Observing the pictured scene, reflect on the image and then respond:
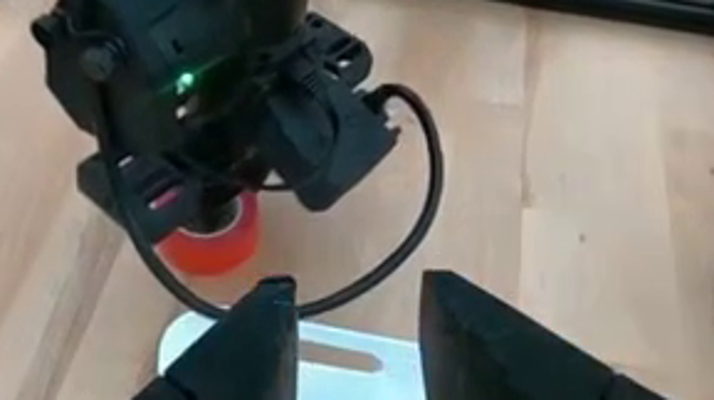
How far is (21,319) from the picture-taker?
0.430 metres

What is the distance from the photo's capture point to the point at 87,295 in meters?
0.445

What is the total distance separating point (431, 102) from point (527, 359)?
50.1 cm

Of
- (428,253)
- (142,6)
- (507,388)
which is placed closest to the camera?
(507,388)

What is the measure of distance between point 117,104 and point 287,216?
0.686 feet

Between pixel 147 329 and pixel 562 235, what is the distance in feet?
0.845

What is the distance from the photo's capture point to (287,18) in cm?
33.0

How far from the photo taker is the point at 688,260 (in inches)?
20.04

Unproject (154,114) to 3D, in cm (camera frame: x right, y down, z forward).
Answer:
(-7.7, -3.2, 29.3)

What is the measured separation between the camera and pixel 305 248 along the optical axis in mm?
482

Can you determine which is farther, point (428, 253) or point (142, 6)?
point (428, 253)

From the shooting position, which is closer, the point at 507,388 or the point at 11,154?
the point at 507,388

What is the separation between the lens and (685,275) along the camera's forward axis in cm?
50.0

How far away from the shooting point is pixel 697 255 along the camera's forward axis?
0.511 meters

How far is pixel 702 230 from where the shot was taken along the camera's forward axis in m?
0.525

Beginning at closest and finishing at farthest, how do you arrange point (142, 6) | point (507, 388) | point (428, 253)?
point (507, 388) < point (142, 6) < point (428, 253)

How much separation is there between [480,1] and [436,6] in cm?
3.8

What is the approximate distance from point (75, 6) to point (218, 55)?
5.8cm

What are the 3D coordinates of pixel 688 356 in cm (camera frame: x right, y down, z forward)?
(18.1, 8.6, 46.4)

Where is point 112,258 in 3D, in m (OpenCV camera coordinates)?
(-0.146, 0.034, 0.463)

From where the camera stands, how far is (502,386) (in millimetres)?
78

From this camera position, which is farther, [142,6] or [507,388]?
[142,6]

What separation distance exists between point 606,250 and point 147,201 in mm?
288
